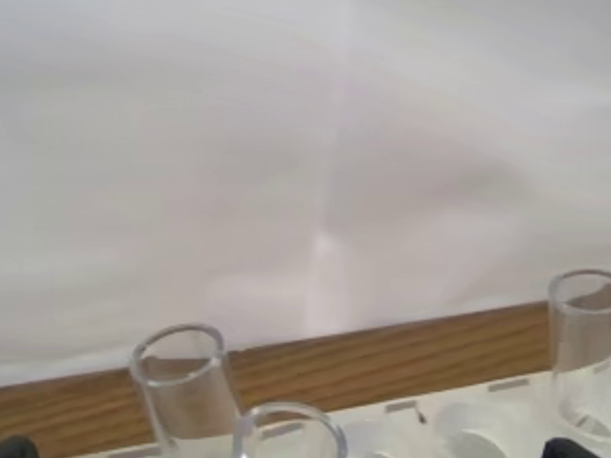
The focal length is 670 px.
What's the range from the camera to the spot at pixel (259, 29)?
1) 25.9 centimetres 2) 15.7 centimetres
1
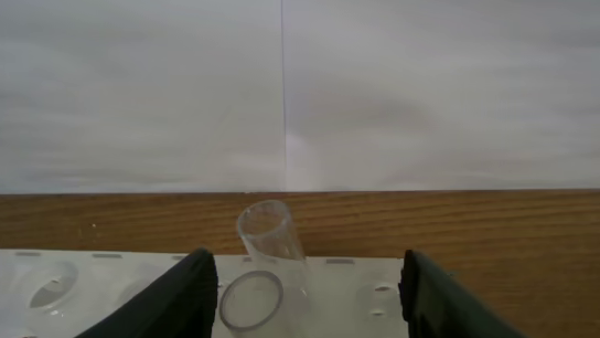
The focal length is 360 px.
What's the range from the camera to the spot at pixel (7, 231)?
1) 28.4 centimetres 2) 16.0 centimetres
1
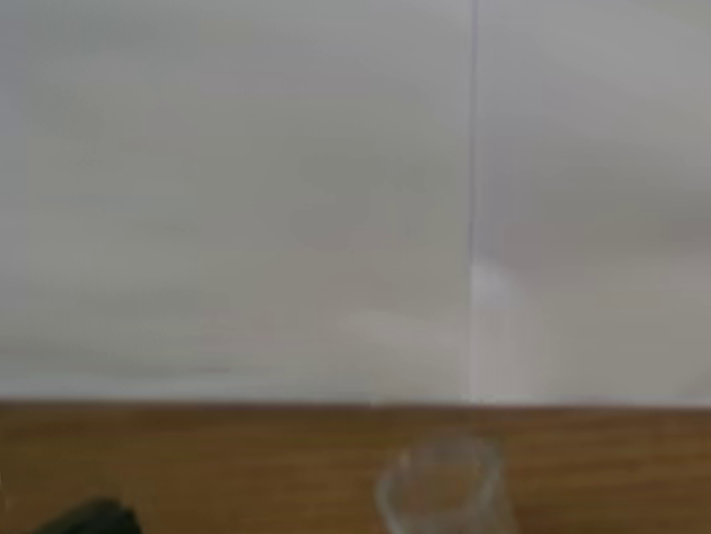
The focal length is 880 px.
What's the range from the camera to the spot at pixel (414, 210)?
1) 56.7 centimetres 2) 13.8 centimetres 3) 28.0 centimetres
3
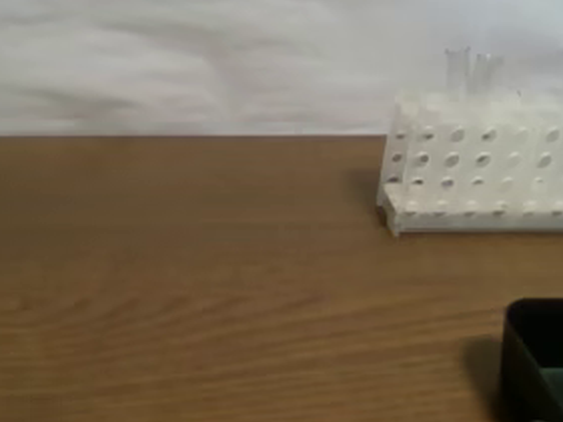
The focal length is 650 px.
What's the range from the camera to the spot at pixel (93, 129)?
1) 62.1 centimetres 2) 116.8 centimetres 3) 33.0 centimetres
1
